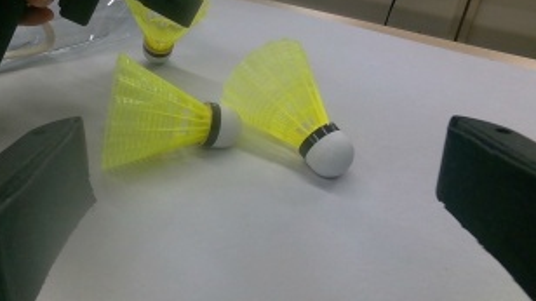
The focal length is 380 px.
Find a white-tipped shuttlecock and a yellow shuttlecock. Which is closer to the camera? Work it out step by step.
White-tipped shuttlecock: pixel (160, 30), depth ≈ 29.3 cm
Yellow shuttlecock: pixel (272, 93), depth ≈ 22.4 cm
Depths: 22.4 < 29.3
Closer: yellow shuttlecock
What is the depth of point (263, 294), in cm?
14.9
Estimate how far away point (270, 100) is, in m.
0.224
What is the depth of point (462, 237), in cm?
17.7
